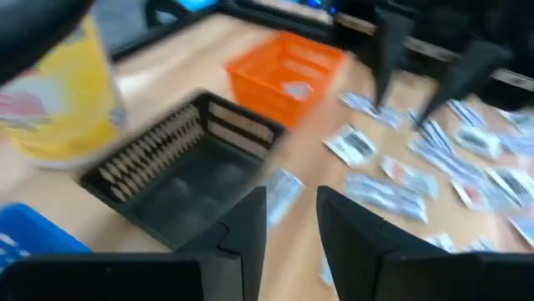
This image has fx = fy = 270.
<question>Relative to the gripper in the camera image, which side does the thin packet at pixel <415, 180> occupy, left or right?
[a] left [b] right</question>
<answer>[b]</answer>
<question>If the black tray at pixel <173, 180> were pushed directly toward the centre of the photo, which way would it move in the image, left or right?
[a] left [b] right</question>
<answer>[b]</answer>
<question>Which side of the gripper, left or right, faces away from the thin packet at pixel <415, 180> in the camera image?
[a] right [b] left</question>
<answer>[b]</answer>
